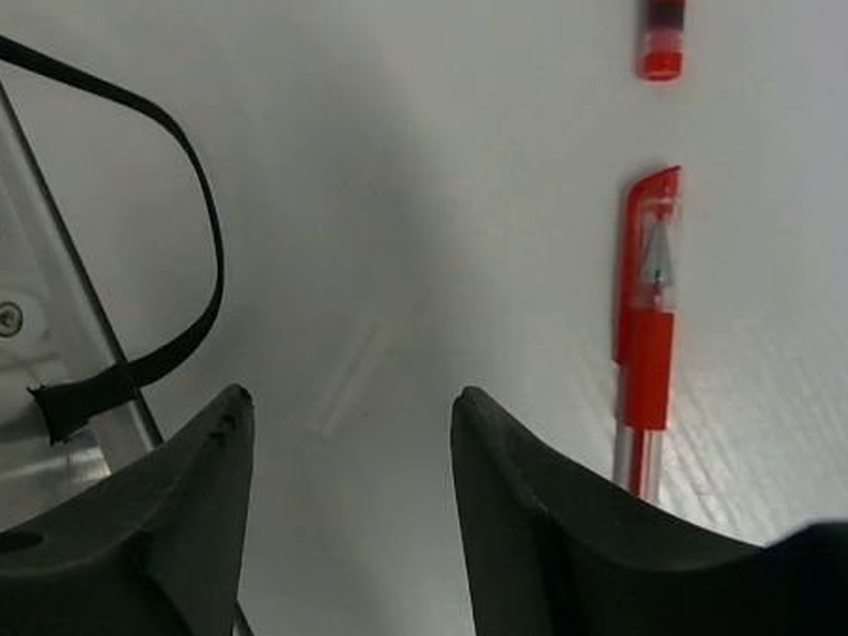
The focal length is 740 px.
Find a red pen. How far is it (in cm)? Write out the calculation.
Location: (650, 209)
Opposite edges: (617, 331), (673, 335)
Apparent size = √((673 - 617)² + (335 - 331)²) = 56 px
Real size ≈ 1.3 cm
Depth = focal length · real size / apparent size = 740 · 1.3 / 56 = 17.2 cm
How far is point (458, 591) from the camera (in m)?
0.193
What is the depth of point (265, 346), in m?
0.206
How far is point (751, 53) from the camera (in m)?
0.186
